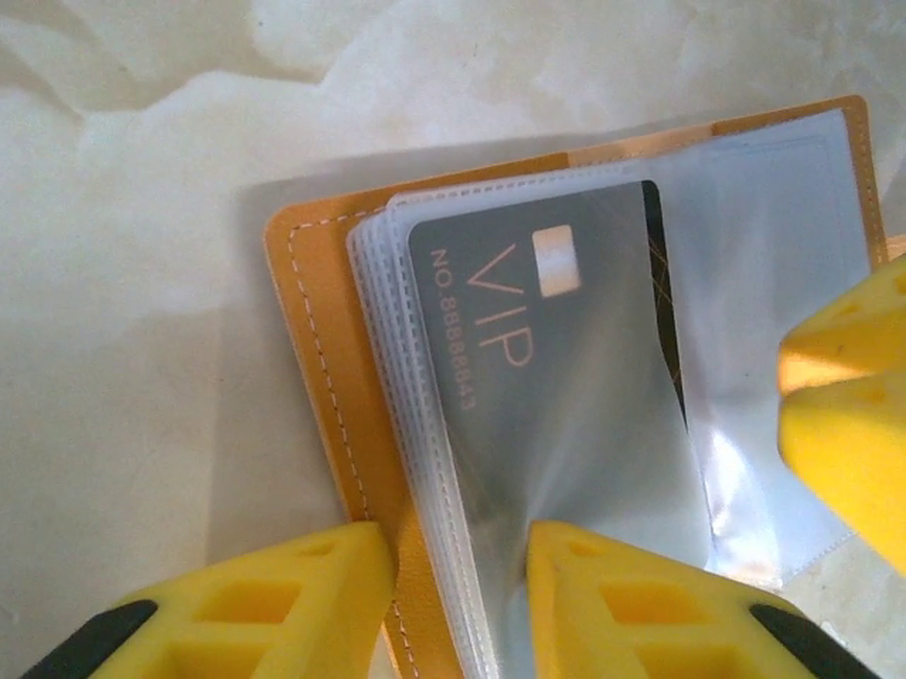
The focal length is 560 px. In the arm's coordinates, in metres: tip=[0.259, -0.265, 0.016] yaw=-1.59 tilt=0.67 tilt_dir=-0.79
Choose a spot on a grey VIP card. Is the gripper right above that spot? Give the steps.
Grey VIP card: pixel (545, 382)
Going straight down, the gripper lands at: (448, 547)
Offset right in the picture ≈ 0.013 m
Offset up in the picture ≈ 0.028 m
Picture right, in the arm's axes = (cos(yaw), sin(yaw)) = (cos(-1.59), sin(-1.59)) = (-0.019, -1.000)
Picture up, in the arm's axes = (-sin(yaw), cos(yaw)) = (1.000, -0.019)
Move = offset right × picture right + offset up × picture up = 0.013 × (-0.019, -1.000) + 0.028 × (1.000, -0.019) = (0.028, -0.014) m
Goal = tip + move = (0.259, -0.265) + (0.028, -0.014) = (0.287, -0.279) m
Distance to move = √(0.028² + (-0.014)²) = 0.031 m
Lined up (within 0.02 m)? 0.031 ≥ 0.02, so no
